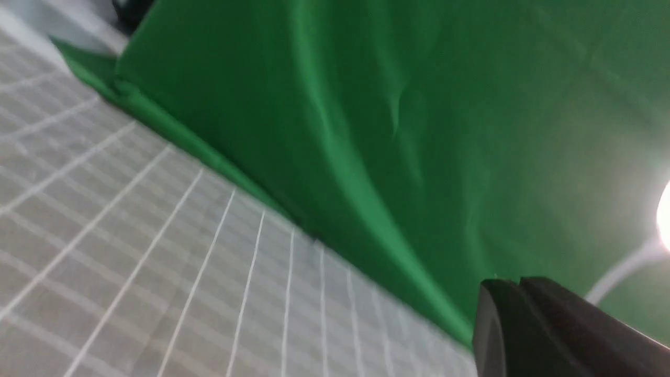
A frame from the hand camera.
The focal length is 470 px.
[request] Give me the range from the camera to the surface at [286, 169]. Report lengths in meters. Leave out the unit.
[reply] 0.583
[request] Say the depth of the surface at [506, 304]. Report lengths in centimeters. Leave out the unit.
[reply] 10.2
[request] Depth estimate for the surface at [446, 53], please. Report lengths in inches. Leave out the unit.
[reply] 20.9
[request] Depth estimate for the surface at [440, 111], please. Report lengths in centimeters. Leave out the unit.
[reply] 55.7
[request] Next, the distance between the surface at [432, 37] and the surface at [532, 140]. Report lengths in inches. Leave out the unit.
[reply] 6.8
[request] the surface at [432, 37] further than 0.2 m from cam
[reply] yes
